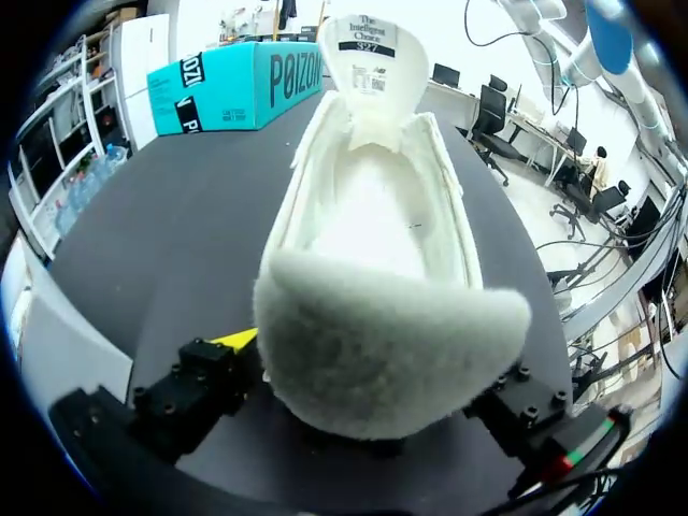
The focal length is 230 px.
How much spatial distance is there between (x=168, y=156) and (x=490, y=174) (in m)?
0.559

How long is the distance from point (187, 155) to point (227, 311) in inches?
10.95

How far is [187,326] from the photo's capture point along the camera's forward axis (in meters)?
0.122

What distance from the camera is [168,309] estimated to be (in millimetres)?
126

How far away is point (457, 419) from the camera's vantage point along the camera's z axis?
0.107m

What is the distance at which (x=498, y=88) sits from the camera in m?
1.510

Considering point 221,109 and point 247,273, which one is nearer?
point 247,273

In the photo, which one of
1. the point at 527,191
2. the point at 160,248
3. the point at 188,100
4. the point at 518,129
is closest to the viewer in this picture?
the point at 160,248

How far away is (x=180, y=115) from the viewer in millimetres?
280

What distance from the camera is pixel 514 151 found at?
1.717 m

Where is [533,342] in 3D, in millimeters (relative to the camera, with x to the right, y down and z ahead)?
(171, 83, 145)

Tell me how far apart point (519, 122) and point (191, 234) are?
10.961 ft

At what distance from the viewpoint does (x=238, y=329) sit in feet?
0.425

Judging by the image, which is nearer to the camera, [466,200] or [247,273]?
[247,273]

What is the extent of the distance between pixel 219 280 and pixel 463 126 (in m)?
3.639

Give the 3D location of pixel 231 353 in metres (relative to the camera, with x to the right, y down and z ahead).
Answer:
(-0.042, 0.036, 0.068)

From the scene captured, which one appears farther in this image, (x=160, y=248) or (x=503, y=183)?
(x=503, y=183)

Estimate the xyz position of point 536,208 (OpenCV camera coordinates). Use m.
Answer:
(2.069, -0.489, 1.819)

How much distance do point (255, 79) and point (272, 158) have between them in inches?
5.95

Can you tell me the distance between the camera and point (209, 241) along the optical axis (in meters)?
0.169

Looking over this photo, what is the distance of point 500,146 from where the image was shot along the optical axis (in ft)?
5.436

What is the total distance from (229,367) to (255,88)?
0.365 m

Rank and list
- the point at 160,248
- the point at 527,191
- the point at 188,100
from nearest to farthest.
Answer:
the point at 160,248, the point at 188,100, the point at 527,191
